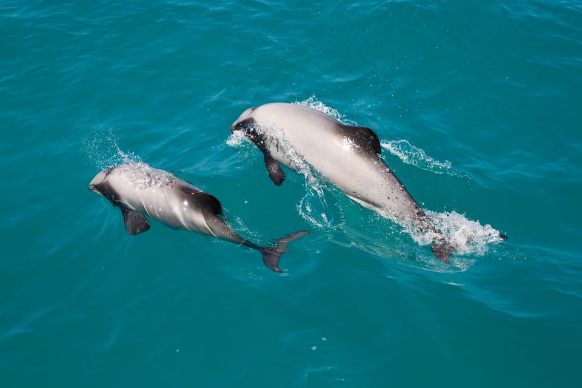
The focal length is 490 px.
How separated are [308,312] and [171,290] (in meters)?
3.06

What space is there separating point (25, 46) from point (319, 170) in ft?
43.3

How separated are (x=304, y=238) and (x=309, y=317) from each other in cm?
220

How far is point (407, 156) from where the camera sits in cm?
1384

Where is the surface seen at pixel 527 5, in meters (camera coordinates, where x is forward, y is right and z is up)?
(19.50, 9.46, 7.55)

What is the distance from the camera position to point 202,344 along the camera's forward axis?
9383mm

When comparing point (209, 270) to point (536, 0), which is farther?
point (536, 0)

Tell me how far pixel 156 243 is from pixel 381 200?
18.2 feet

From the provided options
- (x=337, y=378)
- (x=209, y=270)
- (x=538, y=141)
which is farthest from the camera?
(x=538, y=141)

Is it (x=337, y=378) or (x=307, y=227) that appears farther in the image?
(x=307, y=227)

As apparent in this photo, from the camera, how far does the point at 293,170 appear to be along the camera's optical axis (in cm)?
1321

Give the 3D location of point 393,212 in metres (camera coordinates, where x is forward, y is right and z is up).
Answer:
(11.90, 2.51, -0.45)

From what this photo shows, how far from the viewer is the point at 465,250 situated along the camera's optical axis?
11148 millimetres

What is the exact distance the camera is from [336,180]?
1234cm

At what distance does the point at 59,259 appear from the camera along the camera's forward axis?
456 inches

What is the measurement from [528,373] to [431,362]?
1.67 m

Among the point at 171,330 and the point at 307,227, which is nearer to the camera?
the point at 171,330

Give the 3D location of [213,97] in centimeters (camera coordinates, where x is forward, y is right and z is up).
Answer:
(1636, -259, 324)

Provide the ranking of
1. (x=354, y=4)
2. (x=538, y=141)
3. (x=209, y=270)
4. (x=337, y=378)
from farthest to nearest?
(x=354, y=4), (x=538, y=141), (x=209, y=270), (x=337, y=378)

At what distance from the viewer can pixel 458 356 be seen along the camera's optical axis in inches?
351

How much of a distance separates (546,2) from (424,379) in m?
17.7

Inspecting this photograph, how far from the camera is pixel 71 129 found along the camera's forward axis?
15.3 m

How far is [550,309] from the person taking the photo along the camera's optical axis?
9789 mm
